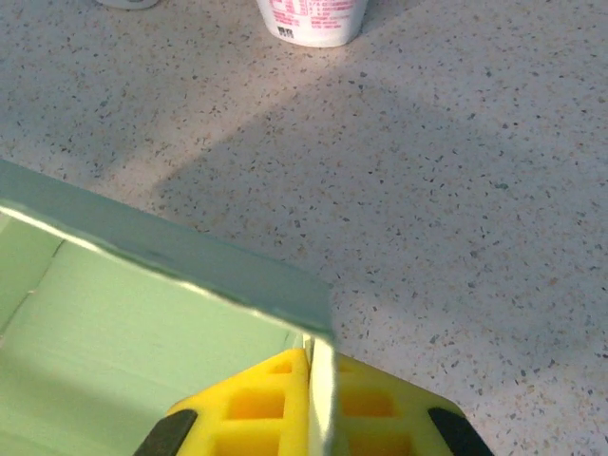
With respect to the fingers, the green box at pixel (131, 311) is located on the left.
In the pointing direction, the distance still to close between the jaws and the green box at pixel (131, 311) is 3.6 inches.
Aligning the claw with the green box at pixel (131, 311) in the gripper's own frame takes 3.8 inches left and 2.1 inches down.
